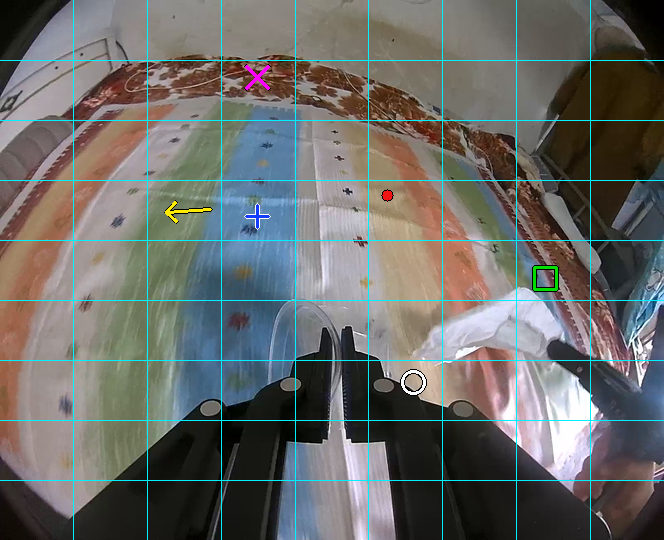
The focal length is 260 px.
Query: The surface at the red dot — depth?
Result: 42.2 centimetres.
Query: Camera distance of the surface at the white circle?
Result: 24.4 centimetres.
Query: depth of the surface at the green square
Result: 48.4 centimetres.
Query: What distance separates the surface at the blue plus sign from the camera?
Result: 31.4 centimetres.
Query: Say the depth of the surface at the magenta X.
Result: 63.2 centimetres.
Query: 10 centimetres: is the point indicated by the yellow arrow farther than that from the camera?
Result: Yes.
